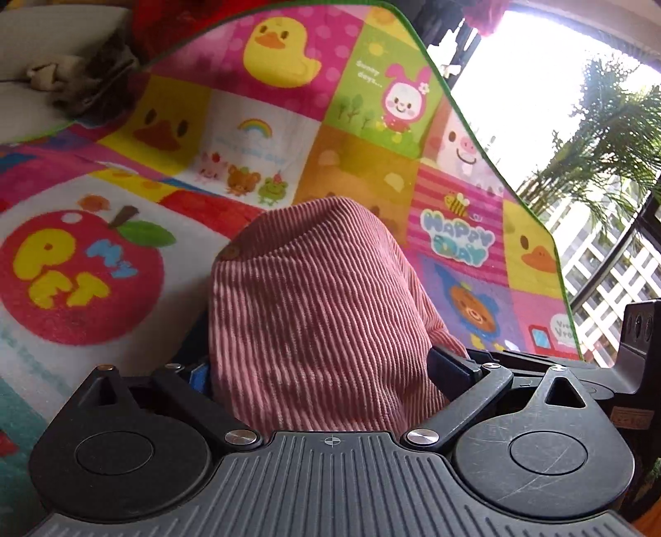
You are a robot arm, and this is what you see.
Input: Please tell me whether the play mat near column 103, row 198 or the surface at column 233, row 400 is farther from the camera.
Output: That would be the play mat near column 103, row 198.
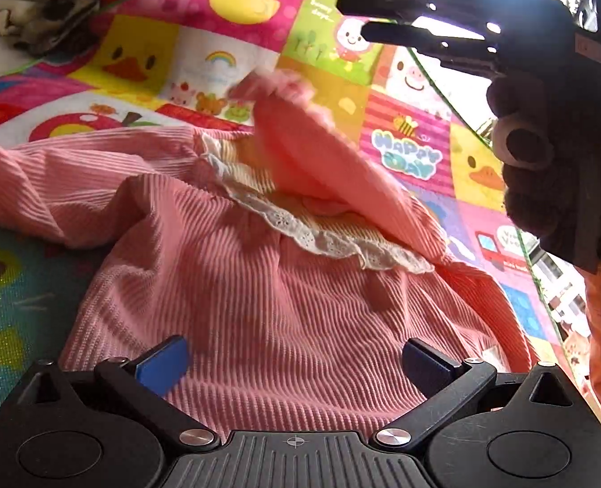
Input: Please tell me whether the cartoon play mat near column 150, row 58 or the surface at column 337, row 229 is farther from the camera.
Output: That would be the cartoon play mat near column 150, row 58.
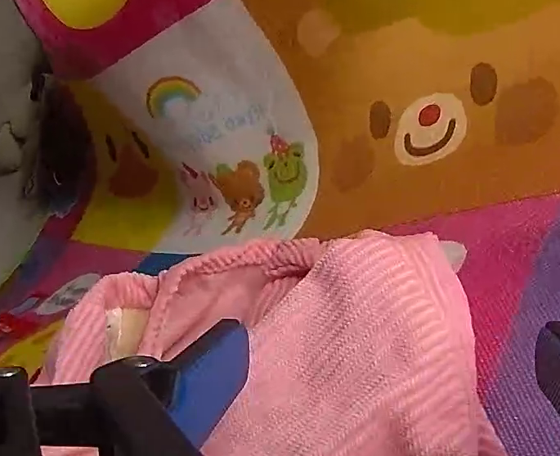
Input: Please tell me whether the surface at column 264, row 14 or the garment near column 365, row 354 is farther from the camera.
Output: That would be the surface at column 264, row 14.
